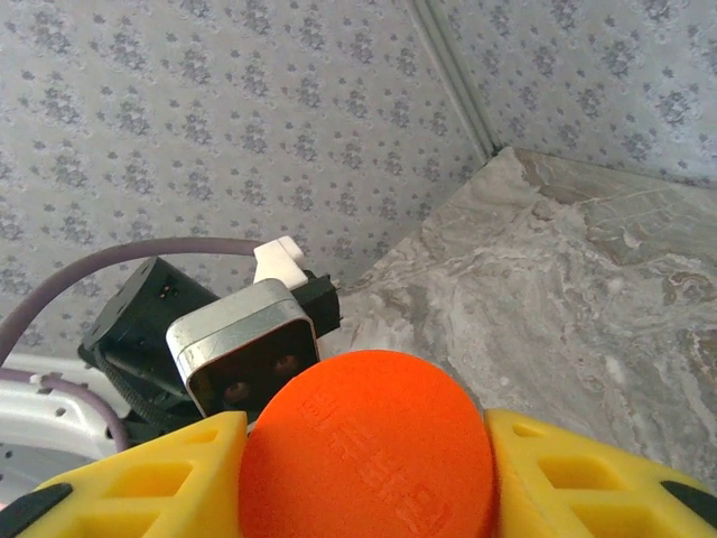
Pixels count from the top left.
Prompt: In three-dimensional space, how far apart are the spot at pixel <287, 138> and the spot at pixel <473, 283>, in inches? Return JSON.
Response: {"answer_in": 14.9}

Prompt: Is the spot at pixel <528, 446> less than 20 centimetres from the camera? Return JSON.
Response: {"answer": true}

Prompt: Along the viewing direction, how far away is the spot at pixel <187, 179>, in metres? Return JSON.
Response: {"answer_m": 0.681}

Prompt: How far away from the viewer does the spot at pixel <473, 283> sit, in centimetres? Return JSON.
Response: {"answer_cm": 63.5}

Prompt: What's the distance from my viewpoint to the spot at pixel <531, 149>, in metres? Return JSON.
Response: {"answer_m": 0.796}

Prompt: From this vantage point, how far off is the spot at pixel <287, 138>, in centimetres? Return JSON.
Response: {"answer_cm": 72.0}

